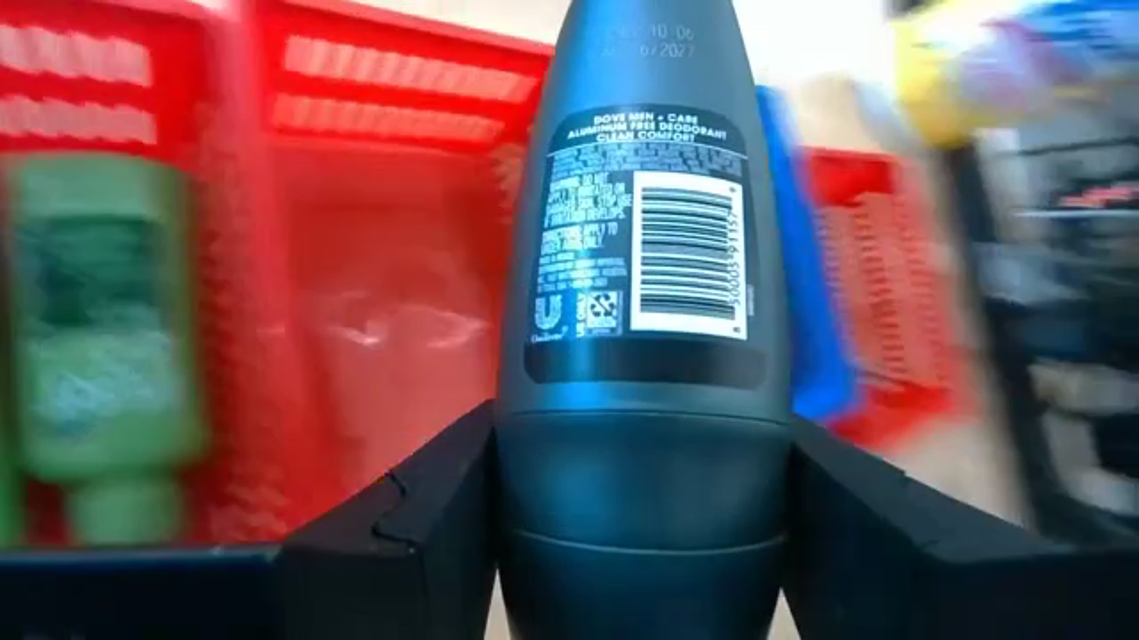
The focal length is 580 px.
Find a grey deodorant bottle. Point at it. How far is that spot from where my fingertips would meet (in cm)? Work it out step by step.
Where the fingertips would meet: pixel (628, 426), depth ≈ 11.0 cm
Grey deodorant bottle: pixel (641, 320), depth ≈ 7.8 cm
Ahead = object depth − fingertip depth = 7.8 − 11.0 = -3.2 cm
Right of the fingertips ≈ -0.1 cm
Down from the fingertips ≈ -2.0 cm
Total distance = √(ahead² + right² + down²) = √((-3.2)² + (-0.1)² + (-2.0)²) = 3.8 cm
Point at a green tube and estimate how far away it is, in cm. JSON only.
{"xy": [98, 338], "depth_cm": 15.4}
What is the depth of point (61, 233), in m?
0.154
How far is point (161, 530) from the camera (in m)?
0.156
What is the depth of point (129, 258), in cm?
15.9
